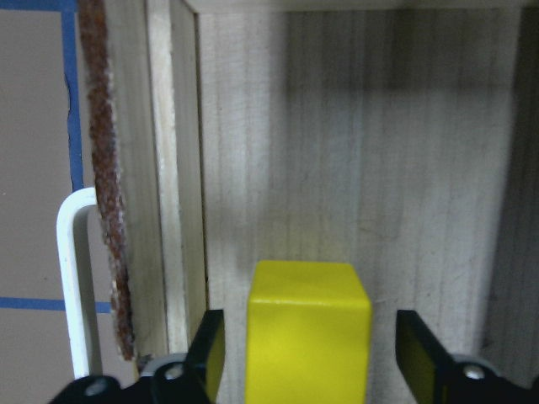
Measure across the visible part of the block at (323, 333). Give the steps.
Physical size ≈ 4.7 cm
Edge pixels: (246, 331), (368, 335)
Size in pixels = √((368 - 246)² + (335 - 331)²) = 122 px
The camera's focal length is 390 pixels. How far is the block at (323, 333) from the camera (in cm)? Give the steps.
Distance = focal length · physical size / size in pixels = 390 · 4.7 / 122 = 15.0 cm
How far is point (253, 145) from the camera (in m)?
0.186
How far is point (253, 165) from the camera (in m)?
0.188
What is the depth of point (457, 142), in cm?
18.4
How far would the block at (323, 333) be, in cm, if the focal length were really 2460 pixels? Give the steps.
Distance = focal length · physical size / size in pixels = 2460 · 4.7 / 122 = 94.8 cm
